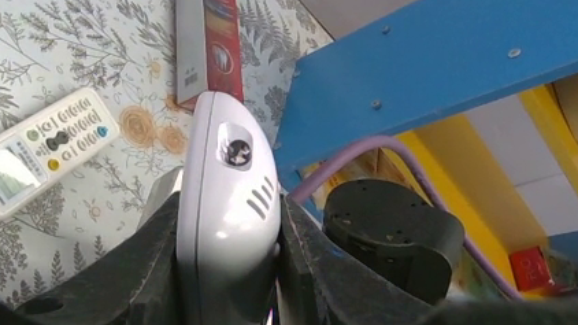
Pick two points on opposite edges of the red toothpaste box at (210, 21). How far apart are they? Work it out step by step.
Real size ~ 6.7 cm
Opposite edges: (175, 22), (237, 21)
Size in pixels = sqrt((237 - 175)**2 + (22 - 21)**2) = 62 px
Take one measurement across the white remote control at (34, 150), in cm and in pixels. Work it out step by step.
Real size ~ 4.7 cm
Opposite edges: (17, 125), (55, 182)
Size in pixels = sqrt((55 - 17)**2 + (182 - 125)**2) = 69 px
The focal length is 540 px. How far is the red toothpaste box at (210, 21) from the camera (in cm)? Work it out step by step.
Depth = focal length * real size / size in pixels = 540 * 6.7 / 62 = 58.4 cm
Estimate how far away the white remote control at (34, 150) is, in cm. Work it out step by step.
Depth = focal length * real size / size in pixels = 540 * 4.7 / 69 = 36.8 cm
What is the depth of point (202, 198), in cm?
9.9
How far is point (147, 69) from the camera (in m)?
0.51
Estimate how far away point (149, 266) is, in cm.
9.4
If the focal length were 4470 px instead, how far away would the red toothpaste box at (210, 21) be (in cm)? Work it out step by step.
Depth = focal length * real size / size in pixels = 4470 * 6.7 / 62 = 483.0 cm
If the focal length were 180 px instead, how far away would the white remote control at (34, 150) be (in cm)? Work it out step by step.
Depth = focal length * real size / size in pixels = 180 * 4.7 / 69 = 12.3 cm
